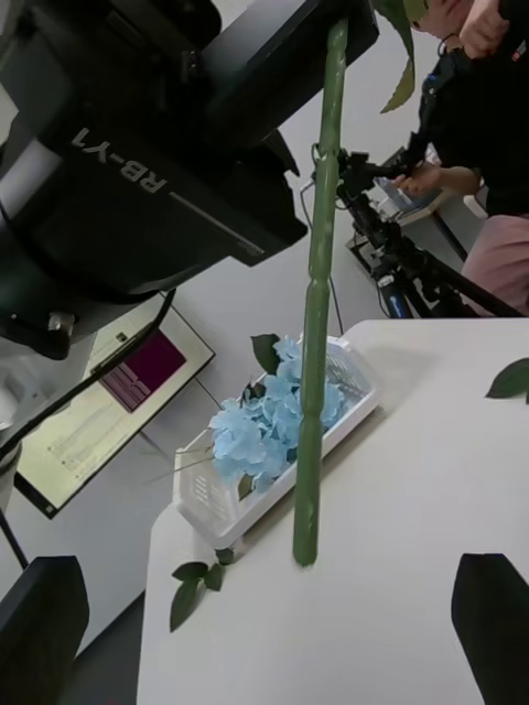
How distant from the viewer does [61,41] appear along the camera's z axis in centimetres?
11.5

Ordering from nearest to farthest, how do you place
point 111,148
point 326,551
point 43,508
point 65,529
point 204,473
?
1. point 111,148
2. point 326,551
3. point 204,473
4. point 43,508
5. point 65,529

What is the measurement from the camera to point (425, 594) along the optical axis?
0.377m

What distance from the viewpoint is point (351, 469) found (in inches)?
24.22

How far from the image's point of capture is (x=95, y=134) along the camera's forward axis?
0.122m

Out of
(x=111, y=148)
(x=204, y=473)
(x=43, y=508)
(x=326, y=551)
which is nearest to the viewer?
(x=111, y=148)

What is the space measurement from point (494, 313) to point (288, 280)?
1.585 metres

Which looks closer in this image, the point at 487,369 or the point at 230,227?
the point at 230,227

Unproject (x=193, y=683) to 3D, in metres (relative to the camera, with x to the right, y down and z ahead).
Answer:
(-0.076, 0.383, 0.498)

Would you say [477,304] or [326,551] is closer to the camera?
[326,551]

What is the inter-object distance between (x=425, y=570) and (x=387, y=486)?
13.8 centimetres

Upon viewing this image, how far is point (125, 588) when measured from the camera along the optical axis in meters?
2.521

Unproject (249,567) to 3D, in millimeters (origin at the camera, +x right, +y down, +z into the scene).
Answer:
(-13, 299, 602)

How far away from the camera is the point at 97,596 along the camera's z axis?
249.4 centimetres

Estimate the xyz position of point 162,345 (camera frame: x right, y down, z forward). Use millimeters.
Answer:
(-519, -47, 2336)

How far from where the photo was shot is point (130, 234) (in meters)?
0.157

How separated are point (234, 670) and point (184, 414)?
6.755ft

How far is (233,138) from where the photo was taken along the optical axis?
0.145 m

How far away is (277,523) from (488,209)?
1174 mm

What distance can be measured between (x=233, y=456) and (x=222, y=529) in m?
0.128

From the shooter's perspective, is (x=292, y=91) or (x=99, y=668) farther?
(x=99, y=668)

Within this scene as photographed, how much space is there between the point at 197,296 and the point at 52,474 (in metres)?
1.184

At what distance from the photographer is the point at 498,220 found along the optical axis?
1.261 meters
